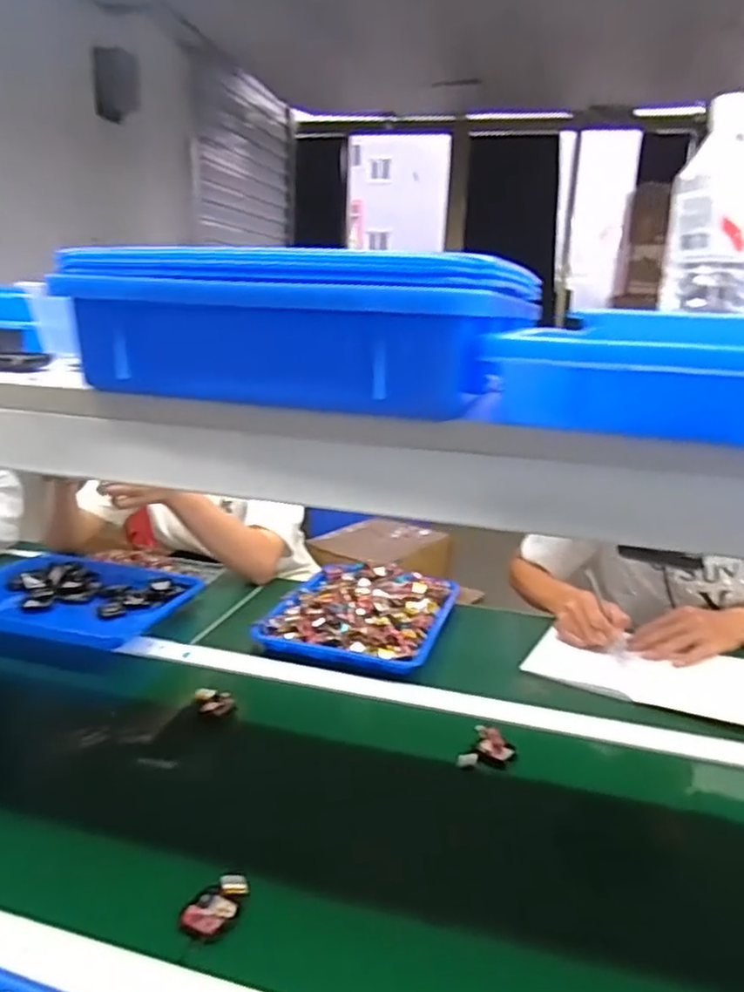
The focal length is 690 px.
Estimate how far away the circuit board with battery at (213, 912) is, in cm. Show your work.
Edge pixels: (186, 935), (245, 878)
Real size ≈ 6.5 cm
Size in the image = √((245 - 186)² + (935 - 878)²) = 82 px
Distance from the camera = focal length · real size / size in the image = 690 · 6.5 / 82 = 54.7 cm
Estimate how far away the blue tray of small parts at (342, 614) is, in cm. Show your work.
Edge pixels: (256, 623), (428, 656)
Real size ≈ 27.5 cm
Size in the image = √((428 - 256)² + (656 - 623)²) = 175 px
Distance from the camera = focal length · real size / size in the image = 690 · 27.5 / 175 = 108.4 cm
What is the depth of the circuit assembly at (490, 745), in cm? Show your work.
Edge pixels: (457, 757), (517, 756)
Real size ≈ 6.6 cm
Size in the image = √((517 - 457)² + (757 - 756)²) = 60 px
Distance from the camera = focal length · real size / size in the image = 690 · 6.6 / 60 = 75.9 cm
